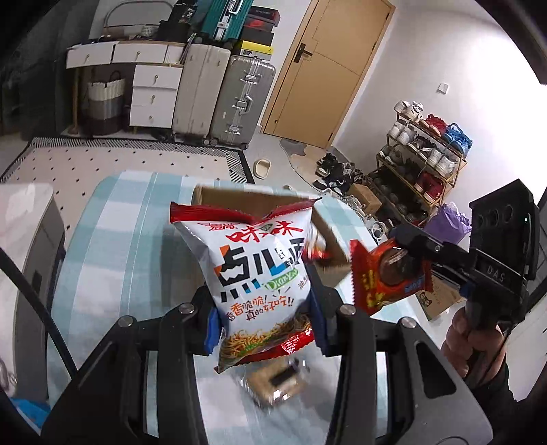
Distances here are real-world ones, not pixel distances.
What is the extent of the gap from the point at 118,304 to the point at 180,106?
1.823m

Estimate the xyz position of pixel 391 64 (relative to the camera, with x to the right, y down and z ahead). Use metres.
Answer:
(1.724, -2.120, 2.014)

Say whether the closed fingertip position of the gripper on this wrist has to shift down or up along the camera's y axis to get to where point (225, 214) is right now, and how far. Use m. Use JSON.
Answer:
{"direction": "up", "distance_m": 0.035}

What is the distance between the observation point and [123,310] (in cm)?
24.8

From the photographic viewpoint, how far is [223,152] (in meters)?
1.929

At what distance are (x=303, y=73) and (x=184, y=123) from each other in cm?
166.0

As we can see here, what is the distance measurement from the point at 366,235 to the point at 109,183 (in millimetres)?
783

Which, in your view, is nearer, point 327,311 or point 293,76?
point 327,311

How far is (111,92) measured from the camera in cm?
122.6

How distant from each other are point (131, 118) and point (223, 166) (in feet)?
3.365

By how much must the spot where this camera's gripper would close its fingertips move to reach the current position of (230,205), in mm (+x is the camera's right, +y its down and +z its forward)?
(-71, -53, 255)

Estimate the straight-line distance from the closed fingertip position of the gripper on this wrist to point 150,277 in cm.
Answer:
28.3

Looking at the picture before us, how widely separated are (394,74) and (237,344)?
3.243 metres

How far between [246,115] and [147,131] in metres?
1.008

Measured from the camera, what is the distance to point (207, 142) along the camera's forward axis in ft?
6.308

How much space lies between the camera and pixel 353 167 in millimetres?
2514

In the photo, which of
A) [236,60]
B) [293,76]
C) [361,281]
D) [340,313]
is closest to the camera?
[340,313]

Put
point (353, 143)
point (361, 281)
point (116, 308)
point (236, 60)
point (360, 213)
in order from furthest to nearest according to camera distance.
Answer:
point (353, 143) > point (360, 213) > point (236, 60) > point (116, 308) > point (361, 281)

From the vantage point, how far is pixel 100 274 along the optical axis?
0.269 metres

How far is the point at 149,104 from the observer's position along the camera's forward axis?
146.5 cm

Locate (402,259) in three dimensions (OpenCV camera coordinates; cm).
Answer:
(12.0, 4.0, 15.8)

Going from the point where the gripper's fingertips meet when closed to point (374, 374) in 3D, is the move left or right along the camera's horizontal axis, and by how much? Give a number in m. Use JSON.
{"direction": "right", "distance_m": 0.032}

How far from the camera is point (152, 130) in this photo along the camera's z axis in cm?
173.8

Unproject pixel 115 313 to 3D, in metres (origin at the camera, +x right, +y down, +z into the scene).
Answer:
(-0.240, 0.153, 0.238)

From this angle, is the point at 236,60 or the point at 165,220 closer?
the point at 165,220

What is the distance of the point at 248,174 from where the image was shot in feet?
5.883

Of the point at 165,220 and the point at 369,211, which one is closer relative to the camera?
the point at 165,220
